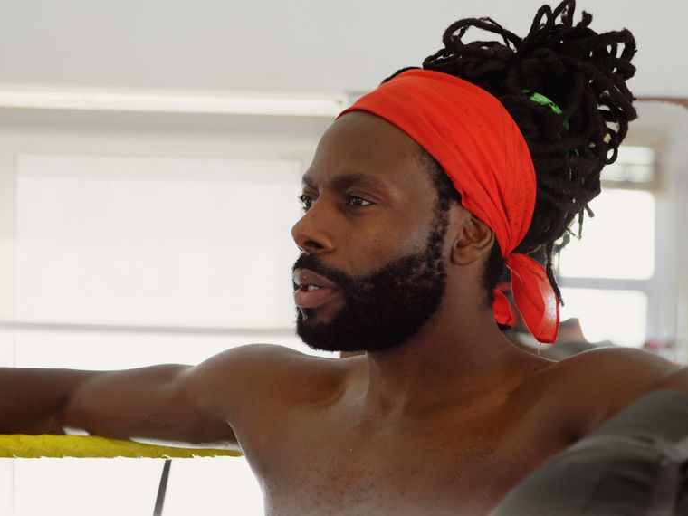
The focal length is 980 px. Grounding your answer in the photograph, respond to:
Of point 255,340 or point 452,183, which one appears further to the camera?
point 255,340

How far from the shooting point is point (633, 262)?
2.88m

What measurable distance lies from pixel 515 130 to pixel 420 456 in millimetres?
409

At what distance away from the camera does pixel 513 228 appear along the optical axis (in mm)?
1218

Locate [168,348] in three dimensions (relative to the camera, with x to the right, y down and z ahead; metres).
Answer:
(-0.53, 0.27, 2.98)

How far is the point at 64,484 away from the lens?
2.87 metres

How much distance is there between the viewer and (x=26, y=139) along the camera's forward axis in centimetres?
285

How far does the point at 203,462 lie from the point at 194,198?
2.62ft

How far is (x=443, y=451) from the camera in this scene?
3.60ft

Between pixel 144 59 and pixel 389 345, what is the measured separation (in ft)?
6.11

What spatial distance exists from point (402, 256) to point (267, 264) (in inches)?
73.9

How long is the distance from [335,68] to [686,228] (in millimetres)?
1117

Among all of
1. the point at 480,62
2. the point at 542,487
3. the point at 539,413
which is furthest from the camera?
the point at 480,62

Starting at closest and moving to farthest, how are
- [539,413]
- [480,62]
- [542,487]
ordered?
1. [542,487]
2. [539,413]
3. [480,62]

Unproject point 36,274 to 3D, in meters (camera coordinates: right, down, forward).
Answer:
(-0.94, 0.05, 2.99)

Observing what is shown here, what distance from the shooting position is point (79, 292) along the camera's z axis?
2.99 metres

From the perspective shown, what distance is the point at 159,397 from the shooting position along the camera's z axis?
1431mm

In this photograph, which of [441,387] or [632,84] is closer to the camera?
[441,387]

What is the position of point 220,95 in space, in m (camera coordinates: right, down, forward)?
(-0.36, -0.47, 2.83)

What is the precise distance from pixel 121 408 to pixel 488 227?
602mm

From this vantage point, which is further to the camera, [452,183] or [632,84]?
[632,84]

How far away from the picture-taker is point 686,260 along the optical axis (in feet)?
9.41

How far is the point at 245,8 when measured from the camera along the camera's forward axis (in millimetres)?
2832
